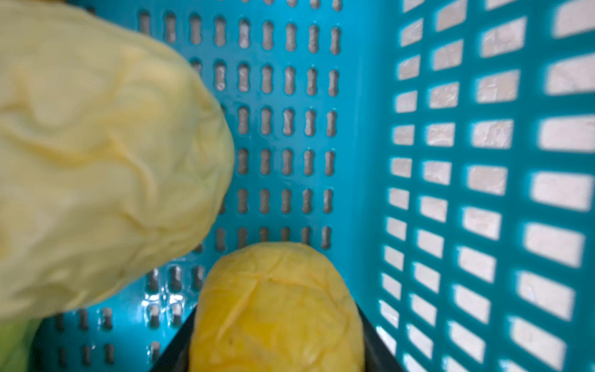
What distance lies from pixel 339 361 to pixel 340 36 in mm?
108

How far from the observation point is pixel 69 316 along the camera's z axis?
4.09 inches

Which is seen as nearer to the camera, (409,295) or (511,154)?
(511,154)

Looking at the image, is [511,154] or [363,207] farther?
[363,207]

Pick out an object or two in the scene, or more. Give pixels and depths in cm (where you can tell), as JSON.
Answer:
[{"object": "wrinkled oval lemon", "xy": [275, 341]}, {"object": "slotted teal plastic basket", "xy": [365, 113], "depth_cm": 11.2}, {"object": "crinkly pale cabbage", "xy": [73, 151]}]

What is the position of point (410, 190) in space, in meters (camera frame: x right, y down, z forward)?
(0.048, 0.001, 0.109)

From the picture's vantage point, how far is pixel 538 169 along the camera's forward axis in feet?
0.234

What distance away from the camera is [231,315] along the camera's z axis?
6.8 cm

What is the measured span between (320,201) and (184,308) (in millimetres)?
78

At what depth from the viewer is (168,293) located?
11.0 centimetres

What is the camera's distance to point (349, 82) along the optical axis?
0.354 feet

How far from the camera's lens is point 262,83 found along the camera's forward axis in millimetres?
102

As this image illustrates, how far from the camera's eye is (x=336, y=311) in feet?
0.241

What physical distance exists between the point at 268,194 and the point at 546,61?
3.77 inches

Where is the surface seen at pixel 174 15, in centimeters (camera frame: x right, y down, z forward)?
(-4.9, -6.3, 9.1)

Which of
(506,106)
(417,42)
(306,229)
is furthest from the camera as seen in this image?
(306,229)

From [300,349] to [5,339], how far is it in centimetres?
10.4

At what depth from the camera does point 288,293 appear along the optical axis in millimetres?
72
